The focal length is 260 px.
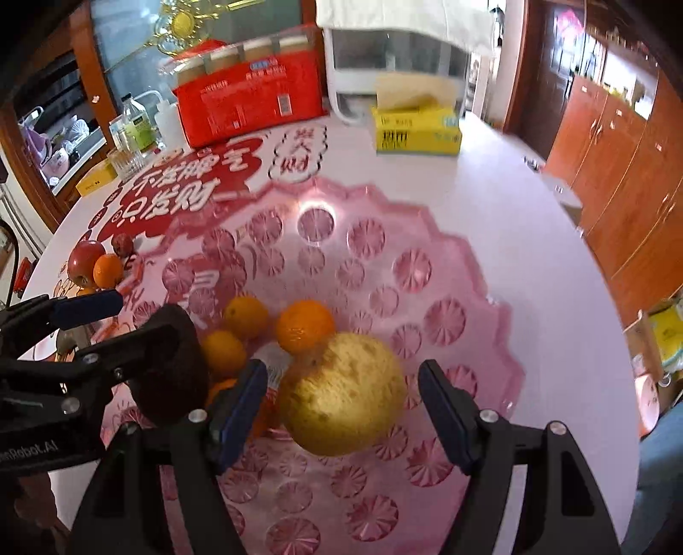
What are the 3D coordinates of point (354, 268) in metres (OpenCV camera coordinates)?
(0.009, -0.019, 0.197)

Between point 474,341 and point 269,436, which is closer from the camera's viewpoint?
point 474,341

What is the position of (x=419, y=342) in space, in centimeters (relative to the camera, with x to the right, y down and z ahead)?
(4.9, 3.1, 15.9)

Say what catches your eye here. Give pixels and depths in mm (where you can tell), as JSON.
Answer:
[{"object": "dark avocado", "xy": [171, 363]}, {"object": "yellow pear-like fruit", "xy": [348, 395], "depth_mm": 111}, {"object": "pink glass fruit plate", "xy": [470, 273]}]

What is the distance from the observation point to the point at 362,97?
1.146ft

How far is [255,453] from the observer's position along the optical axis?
0.473ft

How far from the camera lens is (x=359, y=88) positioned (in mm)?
330

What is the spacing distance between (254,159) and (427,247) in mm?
331

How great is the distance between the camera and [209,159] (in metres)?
0.38

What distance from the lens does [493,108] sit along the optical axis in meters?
2.08

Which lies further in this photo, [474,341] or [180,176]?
[180,176]

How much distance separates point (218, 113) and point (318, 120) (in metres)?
0.20

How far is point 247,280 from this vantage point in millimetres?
206

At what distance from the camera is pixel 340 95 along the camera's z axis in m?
0.35

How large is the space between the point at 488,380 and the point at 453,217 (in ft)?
0.66

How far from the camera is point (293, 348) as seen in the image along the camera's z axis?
159 mm

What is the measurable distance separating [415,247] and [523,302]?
131 mm
